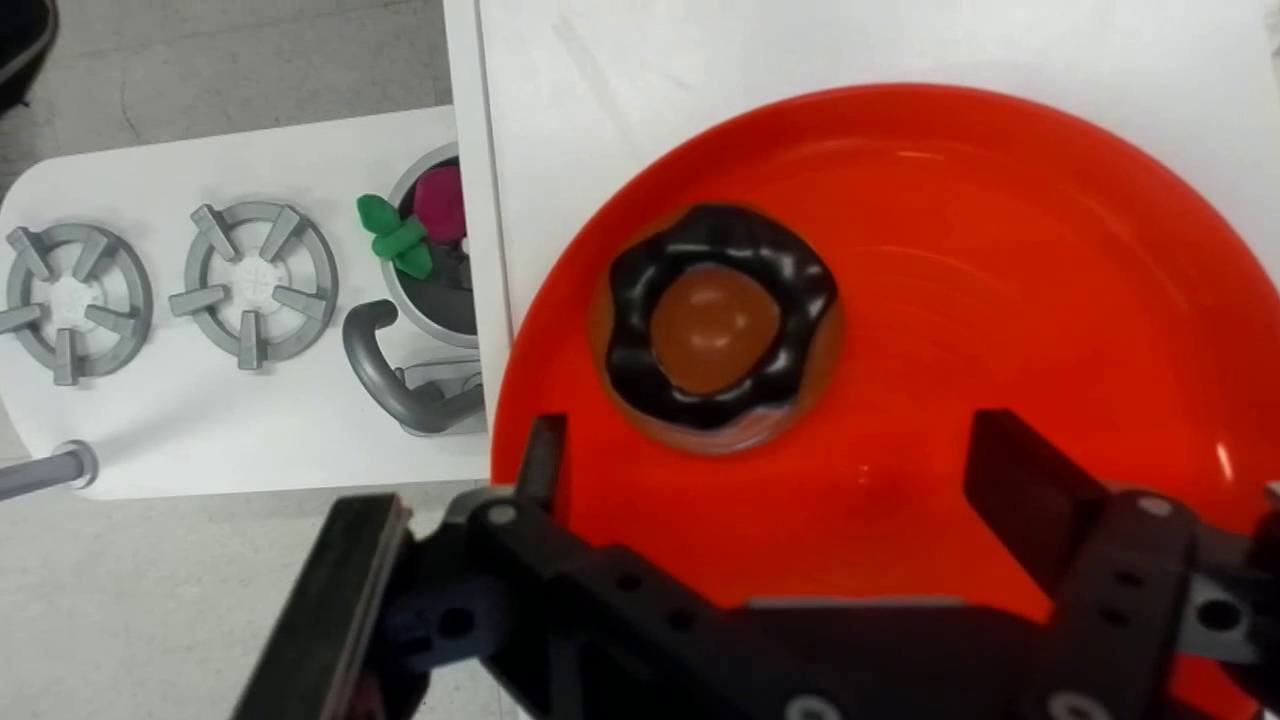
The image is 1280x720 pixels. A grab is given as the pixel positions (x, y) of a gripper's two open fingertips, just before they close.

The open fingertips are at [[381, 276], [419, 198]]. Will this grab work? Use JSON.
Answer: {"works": false, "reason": "slips"}

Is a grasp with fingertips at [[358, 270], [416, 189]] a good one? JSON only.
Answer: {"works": true}

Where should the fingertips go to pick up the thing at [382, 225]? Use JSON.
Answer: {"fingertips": [[358, 234], [414, 203]]}

